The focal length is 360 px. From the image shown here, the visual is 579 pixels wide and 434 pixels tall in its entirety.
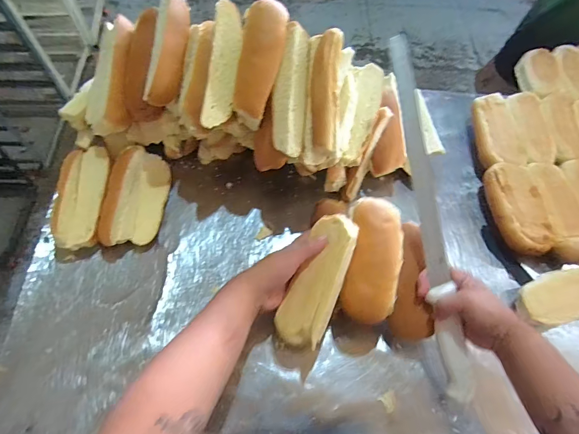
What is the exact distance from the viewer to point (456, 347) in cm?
42.2

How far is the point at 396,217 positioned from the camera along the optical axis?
444mm

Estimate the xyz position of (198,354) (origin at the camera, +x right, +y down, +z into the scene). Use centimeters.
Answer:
(-8.4, 12.7, 33.0)

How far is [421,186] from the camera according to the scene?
1.396 ft

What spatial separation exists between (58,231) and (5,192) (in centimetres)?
161.4

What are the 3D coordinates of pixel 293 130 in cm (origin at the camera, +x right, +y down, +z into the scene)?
(0.4, -11.0, 45.4)

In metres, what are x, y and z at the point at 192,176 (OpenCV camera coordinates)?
(-0.162, -0.067, 0.596)

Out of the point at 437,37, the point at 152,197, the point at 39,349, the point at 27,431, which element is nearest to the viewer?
the point at 27,431

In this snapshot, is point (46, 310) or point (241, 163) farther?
point (241, 163)

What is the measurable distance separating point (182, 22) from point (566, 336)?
67.6 cm

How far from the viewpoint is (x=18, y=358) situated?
1.482 feet

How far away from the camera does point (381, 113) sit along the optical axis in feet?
1.708

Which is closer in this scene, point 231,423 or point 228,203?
point 231,423

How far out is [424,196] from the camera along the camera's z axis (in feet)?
1.391

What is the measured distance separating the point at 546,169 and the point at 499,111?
12.4cm

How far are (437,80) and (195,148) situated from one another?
1.719 metres

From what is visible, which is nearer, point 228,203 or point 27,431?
point 27,431

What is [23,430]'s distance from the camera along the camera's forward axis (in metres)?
0.415

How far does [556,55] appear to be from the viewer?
0.704 metres

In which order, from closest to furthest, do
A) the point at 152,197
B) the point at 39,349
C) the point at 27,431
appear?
the point at 27,431 → the point at 39,349 → the point at 152,197

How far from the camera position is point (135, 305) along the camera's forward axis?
0.491m

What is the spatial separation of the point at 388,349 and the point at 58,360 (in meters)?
0.425

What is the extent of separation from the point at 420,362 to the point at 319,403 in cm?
14.4
